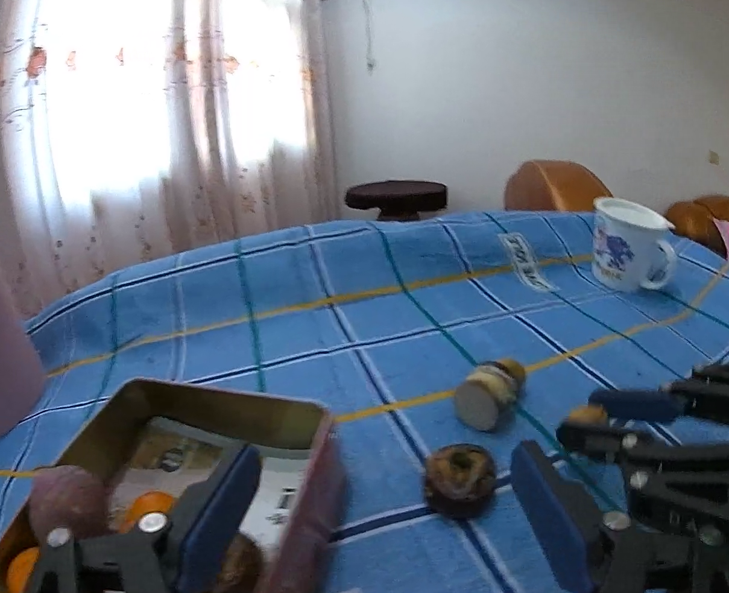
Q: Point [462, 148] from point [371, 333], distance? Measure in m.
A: 2.313
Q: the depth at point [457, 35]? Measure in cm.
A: 194.8
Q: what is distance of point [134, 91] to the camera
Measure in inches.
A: 36.5
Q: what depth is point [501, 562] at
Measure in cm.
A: 12.5
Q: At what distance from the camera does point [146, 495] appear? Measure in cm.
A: 13.8
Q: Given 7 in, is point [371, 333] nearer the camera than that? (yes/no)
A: No.
